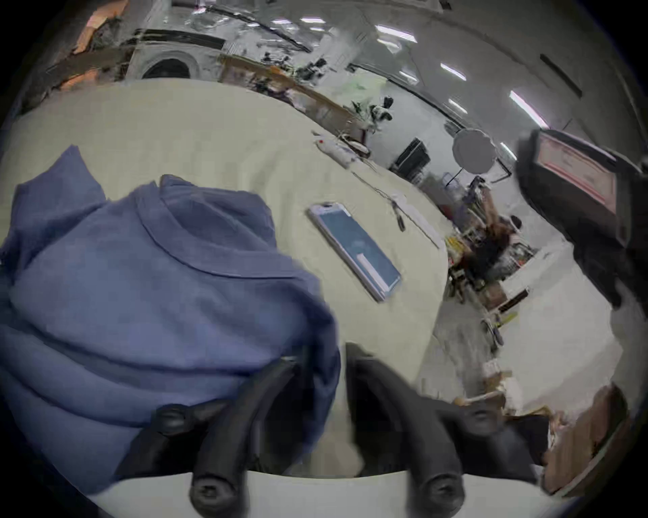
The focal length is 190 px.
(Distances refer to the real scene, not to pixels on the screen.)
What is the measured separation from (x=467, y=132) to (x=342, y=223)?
3699 mm

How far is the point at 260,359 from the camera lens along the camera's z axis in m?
0.090

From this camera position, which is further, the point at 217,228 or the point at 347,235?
the point at 347,235

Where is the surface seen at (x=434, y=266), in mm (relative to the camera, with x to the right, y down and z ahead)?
(250, 15, 389)

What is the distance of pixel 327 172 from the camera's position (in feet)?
1.223

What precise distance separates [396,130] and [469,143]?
190.9 centimetres

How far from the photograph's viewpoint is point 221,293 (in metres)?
0.098

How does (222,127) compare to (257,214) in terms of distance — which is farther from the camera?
(222,127)

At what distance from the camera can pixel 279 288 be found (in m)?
0.114

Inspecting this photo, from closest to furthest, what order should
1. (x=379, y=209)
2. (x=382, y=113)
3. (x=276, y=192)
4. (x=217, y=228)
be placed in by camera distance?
(x=217, y=228) < (x=276, y=192) < (x=379, y=209) < (x=382, y=113)

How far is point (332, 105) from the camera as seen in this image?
1571mm

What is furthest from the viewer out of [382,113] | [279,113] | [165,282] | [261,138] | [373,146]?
[373,146]

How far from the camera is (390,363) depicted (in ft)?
0.572

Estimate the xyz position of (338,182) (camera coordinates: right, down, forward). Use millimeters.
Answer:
(29, -156, 368)

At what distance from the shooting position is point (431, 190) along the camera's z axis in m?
2.945

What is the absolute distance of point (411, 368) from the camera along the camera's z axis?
18.4 cm

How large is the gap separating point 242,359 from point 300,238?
14.5cm

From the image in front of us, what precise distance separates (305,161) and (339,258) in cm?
24.0

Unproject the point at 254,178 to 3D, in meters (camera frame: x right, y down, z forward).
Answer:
(-0.091, -0.105, 0.226)

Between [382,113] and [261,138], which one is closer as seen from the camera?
[261,138]

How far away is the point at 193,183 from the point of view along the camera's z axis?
0.165 m

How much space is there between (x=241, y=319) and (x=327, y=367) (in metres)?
0.056

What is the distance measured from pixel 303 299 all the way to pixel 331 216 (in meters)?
0.167
